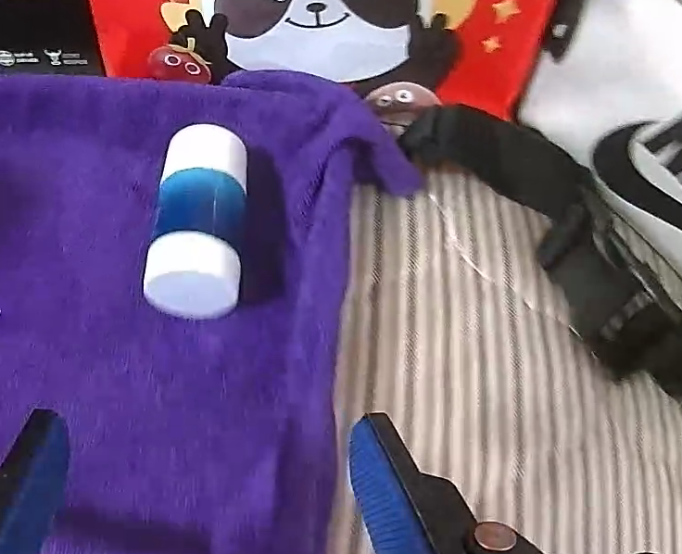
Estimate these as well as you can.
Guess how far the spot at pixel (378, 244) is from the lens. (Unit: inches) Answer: It's roughly 10.3 inches from the lens.
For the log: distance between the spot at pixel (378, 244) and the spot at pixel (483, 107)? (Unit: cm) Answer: Approximately 10.2 centimetres.
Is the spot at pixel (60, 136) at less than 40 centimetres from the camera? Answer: yep
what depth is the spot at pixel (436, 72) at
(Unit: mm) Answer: 275 millimetres or so.
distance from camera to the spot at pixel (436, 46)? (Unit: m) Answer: Looks like 0.262 metres.
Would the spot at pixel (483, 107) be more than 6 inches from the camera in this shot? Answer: yep
